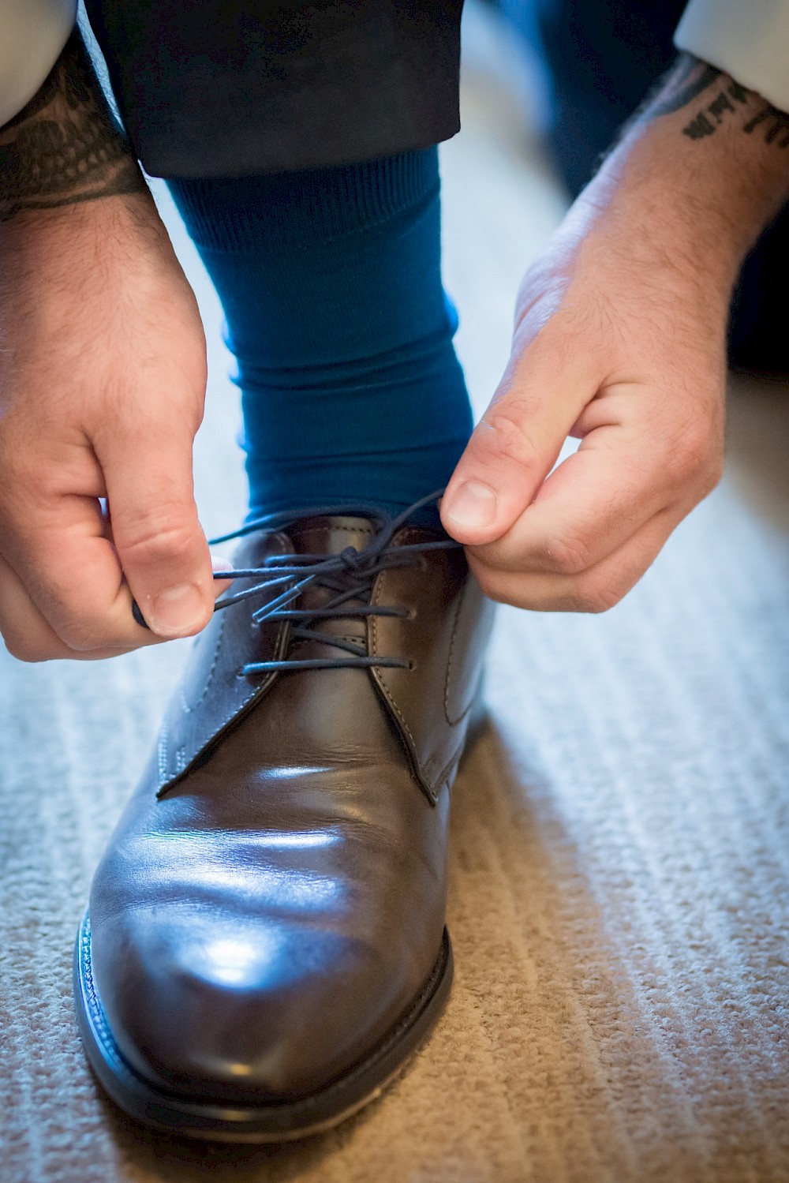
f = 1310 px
width of the dress shoe seen at column 288, row 839 in millimetres? Reply in plain English.
=> Close to 99 mm.
What depth would a depth sensor at the camera report for the dark blue shoelace seen at column 330, row 576 in millimetres? Reply in plain English.
=> Maybe 446 mm.
How long do you think the ribbed sock cuff seen at column 305, row 201 is in millimetres? Reply in plain English.
=> Somewhere around 87 mm.
